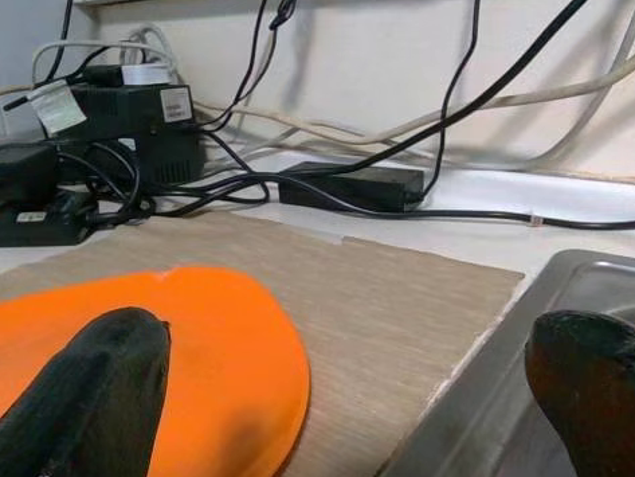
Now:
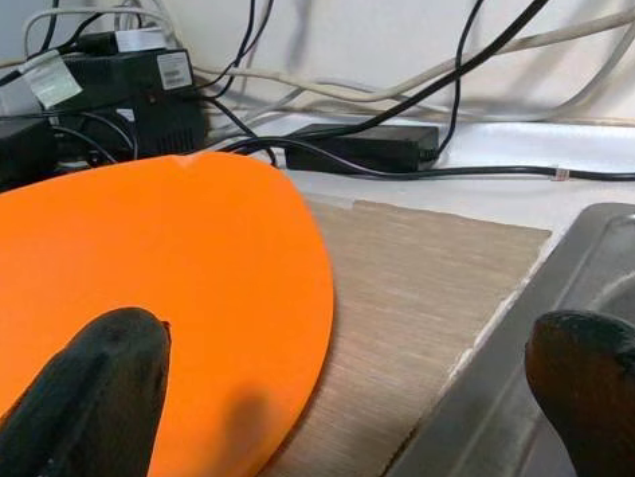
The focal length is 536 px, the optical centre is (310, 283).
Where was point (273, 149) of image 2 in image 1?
[267, 184]
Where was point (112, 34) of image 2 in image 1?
[118, 67]
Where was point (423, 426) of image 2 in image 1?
[404, 447]
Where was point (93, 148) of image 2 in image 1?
[94, 174]
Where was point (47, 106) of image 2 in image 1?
[51, 132]
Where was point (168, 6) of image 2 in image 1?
[172, 43]
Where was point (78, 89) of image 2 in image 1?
[83, 117]
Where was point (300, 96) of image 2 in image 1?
[294, 134]
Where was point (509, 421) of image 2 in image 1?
[480, 444]
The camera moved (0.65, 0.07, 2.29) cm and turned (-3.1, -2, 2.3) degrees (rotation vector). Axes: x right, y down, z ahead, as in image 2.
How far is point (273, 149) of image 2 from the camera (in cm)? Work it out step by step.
Match in image 1: (267, 184)
Lens distortion: small
Without the rotation = (267, 184) rotated by (3.1, 2, -2.3) degrees = (281, 155)
Parallax in x = 281 − 273 = 8 px, too small to triangulate
Depth ≈ 52.3 cm
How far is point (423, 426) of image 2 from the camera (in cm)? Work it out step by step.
Match in image 1: (404, 447)
Lens distortion: small
Without the rotation = (404, 447) rotated by (3.1, 2, -2.3) degrees = (428, 413)
Parallax in y = 413 − 426 = -13 px
Pixels from centre = 413 − 283 = 130 px
Depth = (focal length × move down − pixels from centre × move ahead) ÷ parallax = (536 × 0.07 − 130 × 2.29) ÷ (-13) = (37.52 − 297.7) ÷ (-13) = -260.18 ÷ (-13) = 20.0 cm
